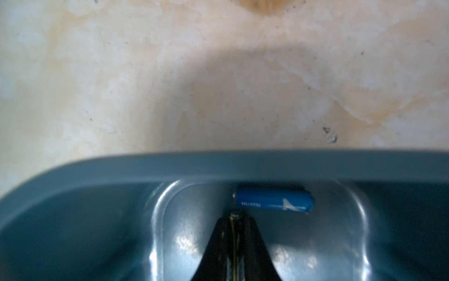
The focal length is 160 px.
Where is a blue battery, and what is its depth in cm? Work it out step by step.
Position in the image: (273, 201)
Edge pixels: (234, 196), (314, 202)
Size in the image = sqrt((314 - 234)^2 + (202 - 196)^2) = 80 px
Actual size ≈ 4.1 cm
Distance from the camera = focal length * actual size / size in the image = 160 * 4.1 / 80 = 8.2 cm
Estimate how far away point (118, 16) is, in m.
0.090
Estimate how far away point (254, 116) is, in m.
0.089
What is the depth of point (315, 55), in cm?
8.7
